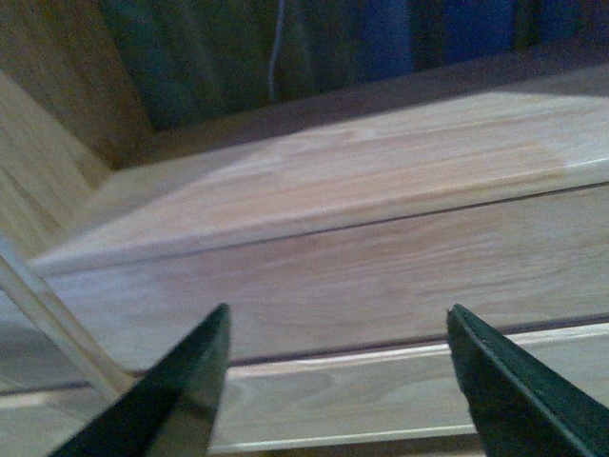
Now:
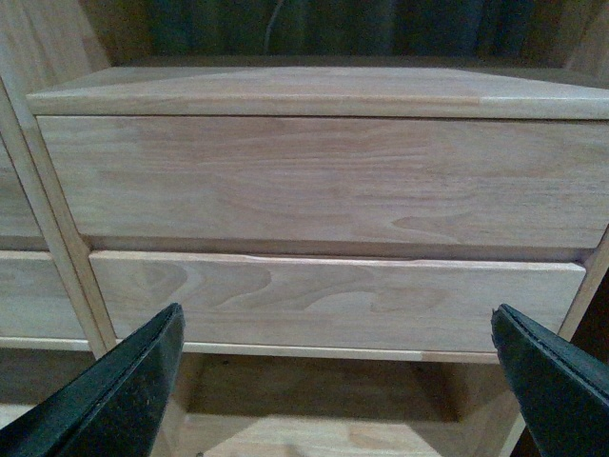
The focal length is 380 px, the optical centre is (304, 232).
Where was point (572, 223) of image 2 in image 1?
out of view
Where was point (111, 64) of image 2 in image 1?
[112, 167]
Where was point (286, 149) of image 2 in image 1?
[324, 265]
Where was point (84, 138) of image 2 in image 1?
[98, 291]
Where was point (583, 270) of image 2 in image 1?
out of view
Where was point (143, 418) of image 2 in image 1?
on the gripper
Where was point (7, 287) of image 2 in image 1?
[65, 421]
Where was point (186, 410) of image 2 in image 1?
out of view
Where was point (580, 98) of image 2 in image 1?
out of view
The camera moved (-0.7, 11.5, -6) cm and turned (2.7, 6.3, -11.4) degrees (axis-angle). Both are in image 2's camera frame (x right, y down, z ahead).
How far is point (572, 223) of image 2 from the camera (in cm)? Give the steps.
Same point in image 1: out of view, so can't triangulate
Depth by eye ≈ 37.9 cm
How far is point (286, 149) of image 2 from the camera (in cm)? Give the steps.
Same point in image 1: (324, 265)
Lens distortion: small
Without the rotation = (324, 265) rotated by (-2.7, -6.3, 11.4) degrees = (274, 282)
Shift in y = 282 - 149 = 133 px
Pixels from centre = 282 - 232 = 50 px
Depth = (focal length × move down - pixels from centre × move ahead) / shift = (380 × 11.5 - 50 × (-6)) / 133 = (4370 - (-300)) / 133 = 4670 / 133 = 35.1 cm
